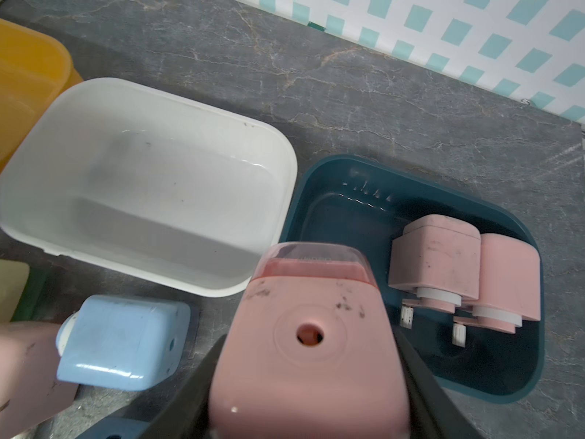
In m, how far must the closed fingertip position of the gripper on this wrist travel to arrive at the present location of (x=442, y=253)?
0.168

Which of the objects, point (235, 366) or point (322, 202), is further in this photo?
point (322, 202)

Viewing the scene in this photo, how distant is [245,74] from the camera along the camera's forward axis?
13.79 inches

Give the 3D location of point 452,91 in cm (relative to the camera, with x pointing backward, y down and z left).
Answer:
(-36.1, -18.5, -24.9)

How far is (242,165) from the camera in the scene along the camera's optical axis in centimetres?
30.7

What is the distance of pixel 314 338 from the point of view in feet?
0.223

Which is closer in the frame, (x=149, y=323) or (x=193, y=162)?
(x=149, y=323)

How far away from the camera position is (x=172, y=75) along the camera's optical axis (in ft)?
1.128

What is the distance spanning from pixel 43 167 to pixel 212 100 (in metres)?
0.189

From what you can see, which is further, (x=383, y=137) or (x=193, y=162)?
(x=383, y=137)

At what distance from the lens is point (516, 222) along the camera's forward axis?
23.5 cm

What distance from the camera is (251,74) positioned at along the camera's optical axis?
351 millimetres

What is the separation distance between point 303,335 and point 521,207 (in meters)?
0.395

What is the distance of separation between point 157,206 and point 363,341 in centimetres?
28.5

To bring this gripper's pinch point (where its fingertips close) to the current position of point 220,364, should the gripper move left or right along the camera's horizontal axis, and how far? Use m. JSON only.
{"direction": "left", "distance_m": 0.025}

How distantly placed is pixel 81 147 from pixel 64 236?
94mm

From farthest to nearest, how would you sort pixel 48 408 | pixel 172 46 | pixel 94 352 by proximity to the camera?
pixel 172 46 → pixel 48 408 → pixel 94 352

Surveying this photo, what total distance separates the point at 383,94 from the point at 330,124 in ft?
0.324

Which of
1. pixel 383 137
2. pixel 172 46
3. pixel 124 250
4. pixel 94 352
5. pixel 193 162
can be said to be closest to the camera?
pixel 94 352

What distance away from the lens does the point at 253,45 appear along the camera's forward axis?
0.366 m

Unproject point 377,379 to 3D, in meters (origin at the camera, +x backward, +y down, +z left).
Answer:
(-0.061, 0.037, -0.021)

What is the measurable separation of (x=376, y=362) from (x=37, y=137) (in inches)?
13.35

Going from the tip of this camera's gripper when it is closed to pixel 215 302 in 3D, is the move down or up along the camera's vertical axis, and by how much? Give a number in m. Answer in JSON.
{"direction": "down", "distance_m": 0.033}

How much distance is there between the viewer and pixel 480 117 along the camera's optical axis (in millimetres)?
350

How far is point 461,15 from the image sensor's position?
0.326m

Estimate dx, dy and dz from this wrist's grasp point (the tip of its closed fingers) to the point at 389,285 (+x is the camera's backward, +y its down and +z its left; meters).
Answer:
(-0.172, 0.020, -0.102)

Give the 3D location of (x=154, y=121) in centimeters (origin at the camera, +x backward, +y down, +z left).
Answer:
(-30.9, -11.3, 16.9)
